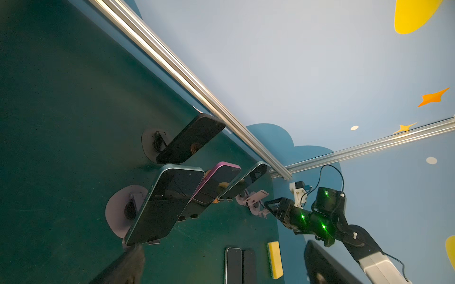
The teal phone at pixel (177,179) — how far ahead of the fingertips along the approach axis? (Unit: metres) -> 0.12
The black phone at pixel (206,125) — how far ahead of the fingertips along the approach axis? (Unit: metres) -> 0.21
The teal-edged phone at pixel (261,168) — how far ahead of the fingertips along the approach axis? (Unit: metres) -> 0.26
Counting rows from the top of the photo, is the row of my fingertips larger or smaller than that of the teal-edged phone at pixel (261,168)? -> larger
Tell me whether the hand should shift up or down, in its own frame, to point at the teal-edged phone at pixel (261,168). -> down
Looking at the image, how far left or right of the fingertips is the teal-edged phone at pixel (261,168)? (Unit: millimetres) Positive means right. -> +93
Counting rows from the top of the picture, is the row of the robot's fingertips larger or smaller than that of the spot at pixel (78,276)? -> smaller
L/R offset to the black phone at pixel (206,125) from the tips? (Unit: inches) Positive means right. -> -1
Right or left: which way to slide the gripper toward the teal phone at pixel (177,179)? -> left
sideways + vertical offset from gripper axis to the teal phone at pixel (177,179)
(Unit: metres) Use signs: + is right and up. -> -0.06, -0.03
